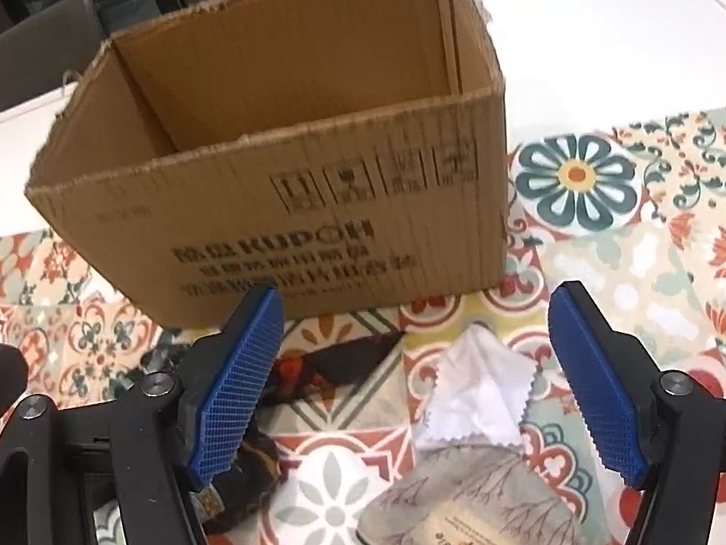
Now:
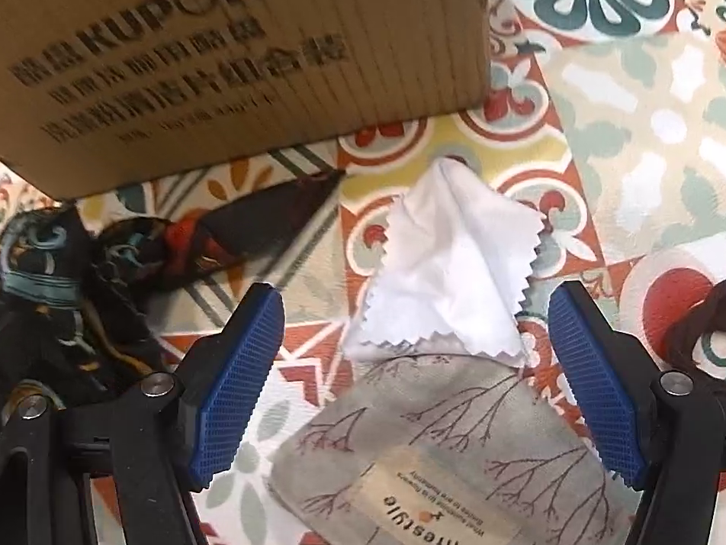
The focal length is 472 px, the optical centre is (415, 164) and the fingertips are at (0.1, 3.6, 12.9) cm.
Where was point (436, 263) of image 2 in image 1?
[471, 393]
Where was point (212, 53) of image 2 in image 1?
[331, 261]
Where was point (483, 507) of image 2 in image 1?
[498, 537]
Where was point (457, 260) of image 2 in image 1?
[483, 391]
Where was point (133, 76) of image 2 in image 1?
[270, 267]
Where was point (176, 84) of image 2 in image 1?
[300, 274]
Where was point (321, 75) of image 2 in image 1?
[398, 274]
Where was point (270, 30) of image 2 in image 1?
[372, 252]
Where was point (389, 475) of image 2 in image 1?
[439, 520]
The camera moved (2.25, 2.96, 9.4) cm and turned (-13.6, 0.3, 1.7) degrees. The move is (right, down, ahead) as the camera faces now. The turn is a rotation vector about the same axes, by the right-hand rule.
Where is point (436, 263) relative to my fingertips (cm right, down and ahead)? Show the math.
In image 1: (471, 393)
Lens distortion: too large to triangulate
Depth by eye: about 13.9 cm
Right of the camera = (x - centre x) * depth / focal length = (436 - 415) * 13.9 / 472 = 0.6 cm
Down from the camera = (y - centre y) * depth / focal length = (263 - 164) * 13.9 / 472 = 2.9 cm
Offset = (right, down, depth) - fingertips = (0.6, 2.9, 13.9) - (0.1, 3.6, 12.9) = (0.5, -0.7, 1.0) cm
Is that point where the fingertips would close? maybe
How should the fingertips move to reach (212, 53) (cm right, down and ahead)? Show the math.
In image 1: (331, 261)
Lens distortion: too large to triangulate
Depth by eye: about 13.7 cm
Right of the camera: about -6.5 cm
Down from the camera: about -3.5 cm
Offset = (right, down, depth) - fingertips = (-6.5, -3.5, 13.7) - (0.1, 3.6, 12.9) = (-6.6, -7.1, 0.8) cm
Is that point where the fingertips would close? no
